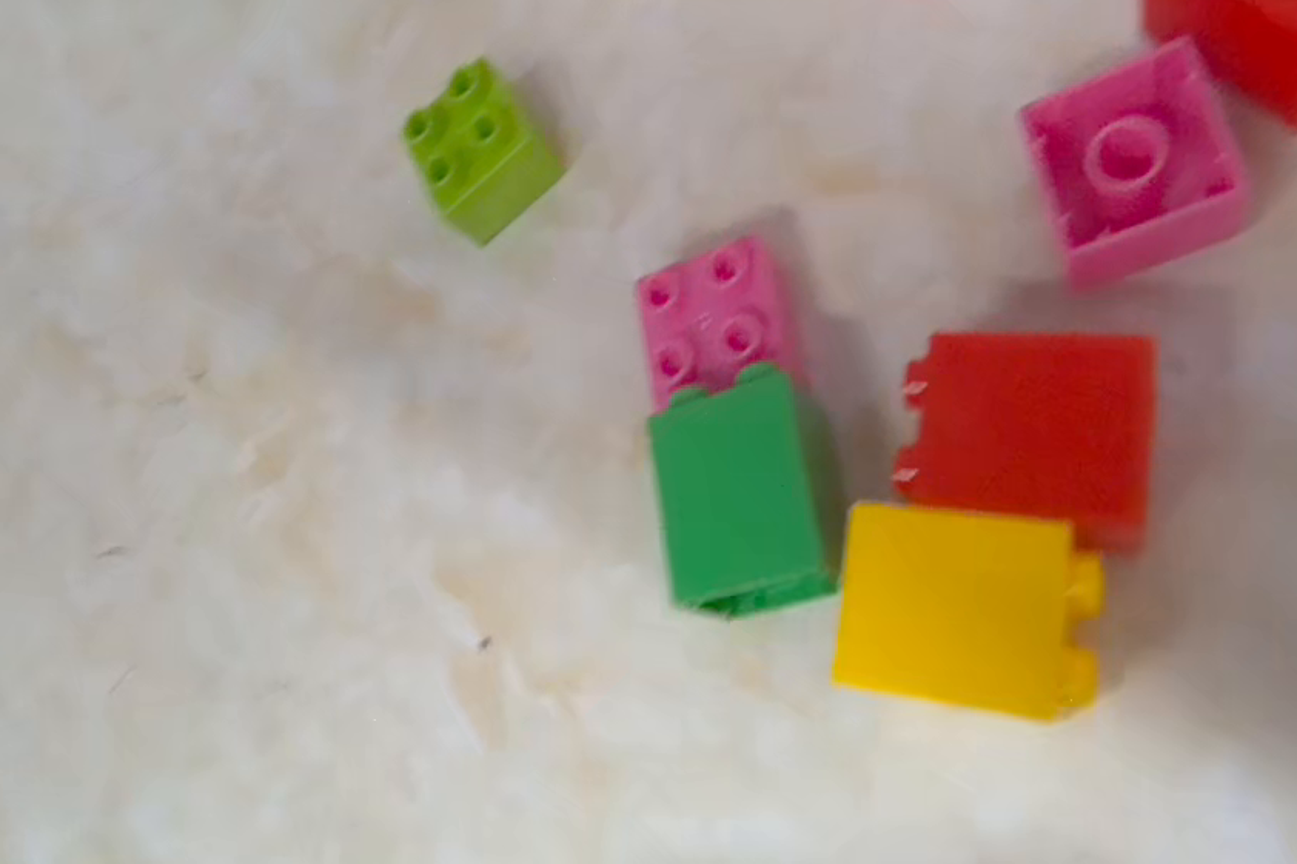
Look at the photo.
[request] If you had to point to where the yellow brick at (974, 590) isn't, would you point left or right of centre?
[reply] Left
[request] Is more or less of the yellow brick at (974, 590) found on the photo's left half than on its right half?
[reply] Less
